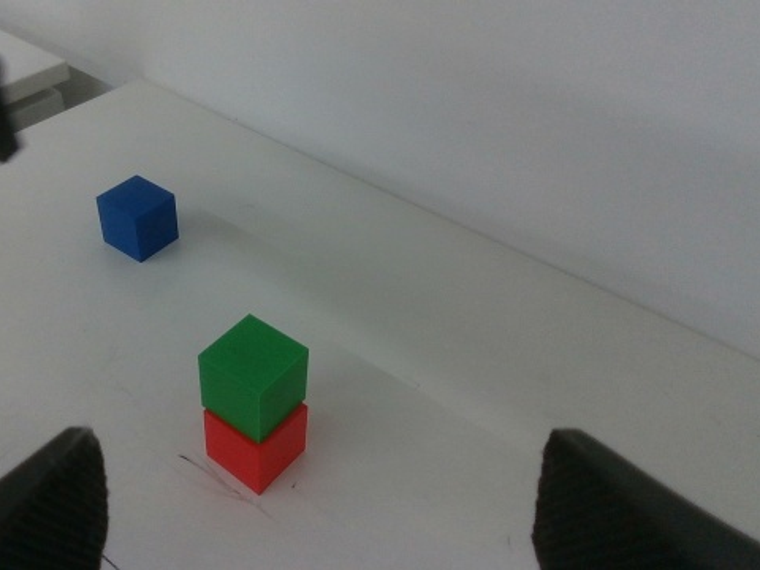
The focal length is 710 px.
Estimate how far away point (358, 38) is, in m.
0.68
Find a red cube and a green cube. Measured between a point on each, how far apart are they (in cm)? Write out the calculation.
Red cube: pixel (250, 459), depth ~ 47.7 cm
Green cube: pixel (254, 363), depth ~ 44.2 cm
Offset across the image ~ 6.8 cm
Depth offset = 47.7 - 44.2 = 3.5 cm
Straight-line distance = sqrt(offset across the image**2 + depth offset**2) = sqrt(6.8**2 + 3.5**2) = 7.6 cm
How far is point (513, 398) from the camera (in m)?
0.57
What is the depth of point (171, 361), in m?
0.58
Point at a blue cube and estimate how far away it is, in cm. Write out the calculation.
Pixel: (138, 203)
Edges: (103, 237), (173, 199)
Span in the image = sqrt((173 - 103)**2 + (237 - 199)**2) = 80 px
Physical span ~ 7.6 cm
Depth = focal length * physical span / span in the image = 710 * 7.6 / 80 = 67.5 cm
